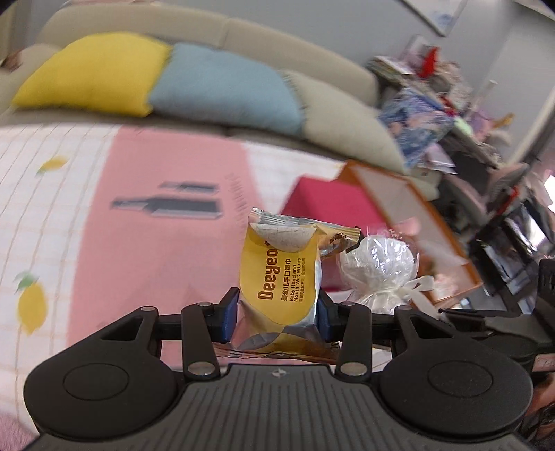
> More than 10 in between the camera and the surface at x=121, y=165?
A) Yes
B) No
A
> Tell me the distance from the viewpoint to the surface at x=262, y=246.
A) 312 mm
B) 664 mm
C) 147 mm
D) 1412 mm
C
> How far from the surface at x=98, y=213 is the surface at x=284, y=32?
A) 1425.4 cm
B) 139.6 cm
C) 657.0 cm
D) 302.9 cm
B
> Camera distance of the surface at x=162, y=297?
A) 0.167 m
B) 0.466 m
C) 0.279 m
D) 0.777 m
C
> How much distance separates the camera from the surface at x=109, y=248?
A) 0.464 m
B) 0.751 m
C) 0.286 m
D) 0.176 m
C
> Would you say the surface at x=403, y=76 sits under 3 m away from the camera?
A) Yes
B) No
A
